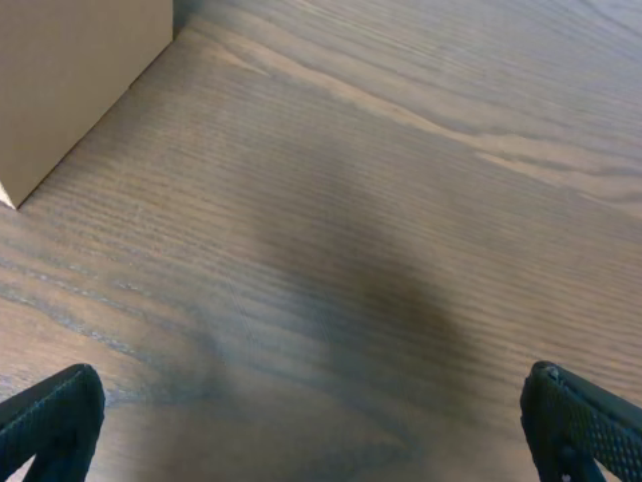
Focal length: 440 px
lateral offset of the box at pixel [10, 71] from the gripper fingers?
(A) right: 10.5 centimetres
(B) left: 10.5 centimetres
(B)
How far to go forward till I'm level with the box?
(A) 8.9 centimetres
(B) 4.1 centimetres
(A)
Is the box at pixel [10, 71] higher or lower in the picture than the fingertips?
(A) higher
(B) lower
(A)
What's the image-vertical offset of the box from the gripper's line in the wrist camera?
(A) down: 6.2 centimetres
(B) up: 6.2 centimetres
(B)
